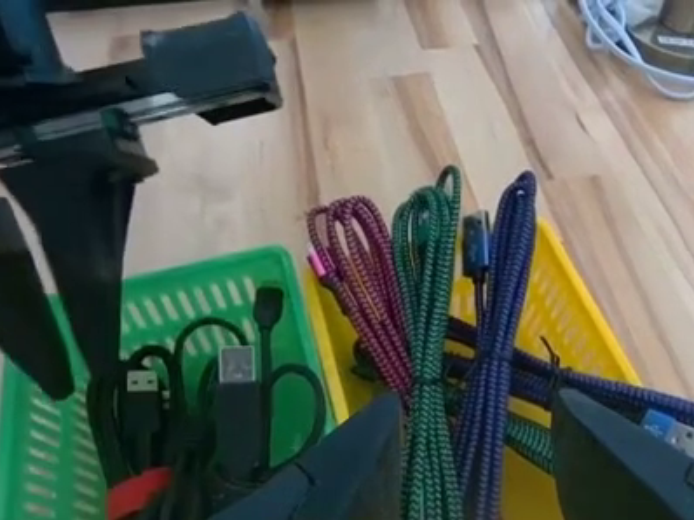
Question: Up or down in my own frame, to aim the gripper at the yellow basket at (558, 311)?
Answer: Down.

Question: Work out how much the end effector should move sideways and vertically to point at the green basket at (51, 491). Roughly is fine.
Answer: 15cm left, then 8cm down.

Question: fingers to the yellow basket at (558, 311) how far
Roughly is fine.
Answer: About 15cm.

